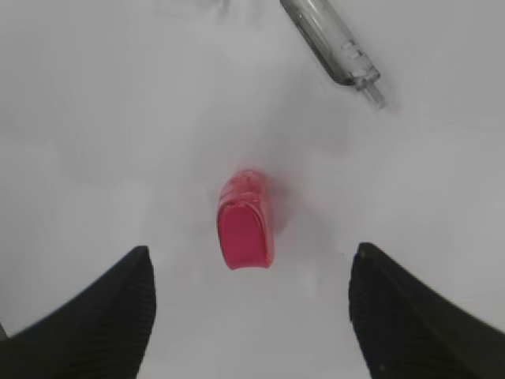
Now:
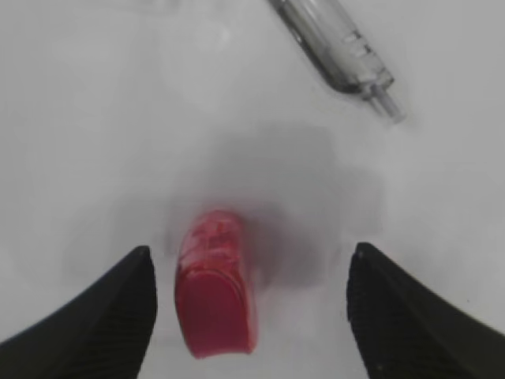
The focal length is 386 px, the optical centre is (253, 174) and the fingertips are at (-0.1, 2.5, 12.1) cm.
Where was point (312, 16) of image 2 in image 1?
[320, 28]
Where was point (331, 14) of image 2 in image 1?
[333, 27]
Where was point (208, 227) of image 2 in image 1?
[241, 178]
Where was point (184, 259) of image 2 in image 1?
[223, 198]
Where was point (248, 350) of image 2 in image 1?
[267, 265]
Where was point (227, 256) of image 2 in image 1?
[253, 197]
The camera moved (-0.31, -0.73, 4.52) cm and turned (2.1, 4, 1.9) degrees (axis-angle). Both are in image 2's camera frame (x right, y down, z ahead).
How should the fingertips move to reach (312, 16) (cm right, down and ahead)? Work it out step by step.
In image 1: (320, 28)
Lens distortion: small
With the camera's turn undone = (320, 28) rotated by (-2.1, -4, -1.9) degrees = (287, 44)
Parallax in y = 44 - 16 = 28 px
Pixels from centre = 44 - 174 = -130 px
Depth = (focal length × move down - pixels from centre × move ahead) / parallax = (386 × (-0.73) - (-130) × 4.52) / 28 = (-281.78 - (-587.6)) / 28 = 305.82 / 28 = 10.9 cm
Right of the camera = (x - centre x) × depth / focal length = (312 - 253) × 10.9 / 386 = 1.7 cm
Down from the camera = (y - centre y) × depth / focal length = (16 - 174) × 10.9 / 386 = -4.5 cm
Offset = (right, down, depth) - fingertips = (1.7, -4.5, 10.9) - (-0.1, 2.5, 12.1) = (1.8, -7.0, -1.2) cm
Between the fingers? no
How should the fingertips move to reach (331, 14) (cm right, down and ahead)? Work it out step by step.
In image 1: (333, 27)
Lens distortion: small
With the camera's turn undone = (333, 27) rotated by (-2.1, -4, -1.9) degrees = (300, 42)
Parallax in x = 300 - 331 = -31 px
Pixels from centre = 300 - 253 = 47 px
Depth = (focal length × move right - pixels from centre × move ahead) / parallax = (386 × (-0.31) - 47 × 4.52) / (-31) = (-119.66 - 212.44) / (-31) = -332.1 / (-31) = 10.7 cm
Right of the camera = (x - centre x) × depth / focal length = (331 - 253) × 10.7 / 386 = 2.2 cm
Down from the camera = (y - centre y) × depth / focal length = (14 - 174) × 10.7 / 386 = -4.4 cm
Offset = (right, down, depth) - fingertips = (2.2, -4.4, 10.7) - (-0.1, 2.5, 12.1) = (2.3, -6.9, -1.4) cm
Between the fingers? no
